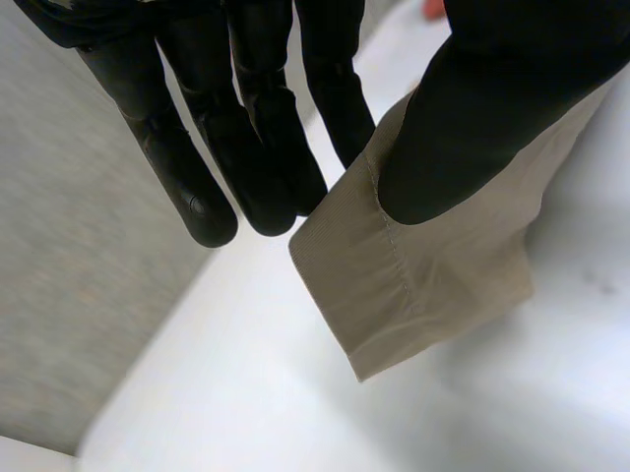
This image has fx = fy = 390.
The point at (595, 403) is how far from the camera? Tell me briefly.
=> 0.227 m, roughly.
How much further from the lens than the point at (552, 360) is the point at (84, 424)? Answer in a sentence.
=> The point at (84, 424) sits 0.456 m further back.
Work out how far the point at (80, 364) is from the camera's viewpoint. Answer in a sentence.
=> The depth is 0.695 m.
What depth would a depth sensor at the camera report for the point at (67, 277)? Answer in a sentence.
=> It's roughly 0.668 m from the lens.
